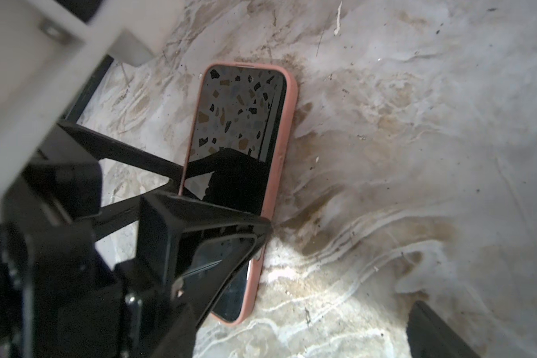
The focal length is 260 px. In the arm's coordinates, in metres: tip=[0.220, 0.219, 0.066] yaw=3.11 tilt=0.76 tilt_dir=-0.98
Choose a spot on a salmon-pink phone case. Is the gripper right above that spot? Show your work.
Salmon-pink phone case: pixel (290, 98)
Where the gripper would land: (346, 279)
Error right in the picture ≈ -0.028 m
Error up in the picture ≈ 0.094 m
Picture right, in the arm's axes = (cos(yaw), sin(yaw)) = (cos(3.11), sin(3.11)) = (-1.000, 0.032)
Picture up, in the arm's axes = (-sin(yaw), cos(yaw)) = (-0.032, -1.000)
Move = error right * picture right + error up * picture up = -0.028 * (-1.000, 0.032) + 0.094 * (-0.032, -1.000) = (0.025, -0.095) m
Goal = tip + move = (0.220, 0.219) + (0.025, -0.095) = (0.245, 0.124) m
Length of the move = sqrt(0.025^2 + (-0.095)^2) = 0.098 m
Lined up (within 0.02 m)? 0.098 >= 0.02, so no
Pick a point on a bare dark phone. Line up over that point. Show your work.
Bare dark phone: pixel (249, 93)
Where the gripper would land: (346, 279)
Error right in the picture ≈ -0.055 m
Error up in the picture ≈ 0.101 m
Picture right, in the arm's axes = (cos(yaw), sin(yaw)) = (cos(3.11), sin(3.11)) = (-1.000, 0.032)
Picture up, in the arm's axes = (-sin(yaw), cos(yaw)) = (-0.032, -1.000)
Move = error right * picture right + error up * picture up = -0.055 * (-1.000, 0.032) + 0.101 * (-0.032, -1.000) = (0.052, -0.103) m
Goal = tip + move = (0.220, 0.219) + (0.052, -0.103) = (0.272, 0.116) m
Length of the move = sqrt(0.052^2 + (-0.103)^2) = 0.115 m
Lined up already (within 0.02 m)? 0.115 >= 0.02, so no
